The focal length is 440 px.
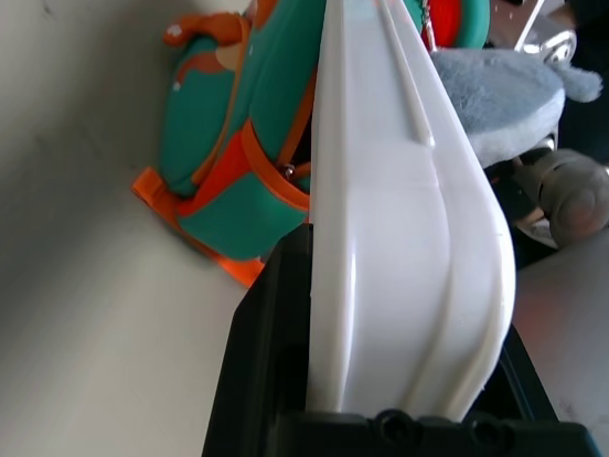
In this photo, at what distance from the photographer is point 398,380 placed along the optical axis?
73 mm

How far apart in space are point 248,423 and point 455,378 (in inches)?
1.37

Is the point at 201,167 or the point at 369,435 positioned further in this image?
the point at 201,167

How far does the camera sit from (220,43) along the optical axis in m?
0.31

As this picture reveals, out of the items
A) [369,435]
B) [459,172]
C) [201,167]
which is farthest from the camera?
[201,167]

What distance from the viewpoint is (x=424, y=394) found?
74 mm

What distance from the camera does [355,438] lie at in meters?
0.06

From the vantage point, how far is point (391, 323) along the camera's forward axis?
0.07m

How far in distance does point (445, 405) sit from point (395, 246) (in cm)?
3.0

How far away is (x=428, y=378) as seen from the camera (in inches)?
2.84

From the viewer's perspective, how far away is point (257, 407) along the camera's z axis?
0.241 feet

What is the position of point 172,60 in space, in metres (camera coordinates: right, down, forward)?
(-0.114, -0.145, 0.378)

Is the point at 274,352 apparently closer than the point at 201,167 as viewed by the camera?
Yes

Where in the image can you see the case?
(395, 174)

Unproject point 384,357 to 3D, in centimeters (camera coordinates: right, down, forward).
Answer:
(1.3, 2.1, 7.1)

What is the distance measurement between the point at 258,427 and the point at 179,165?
0.792 feet

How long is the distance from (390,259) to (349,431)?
26mm

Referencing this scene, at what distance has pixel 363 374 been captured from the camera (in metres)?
0.07
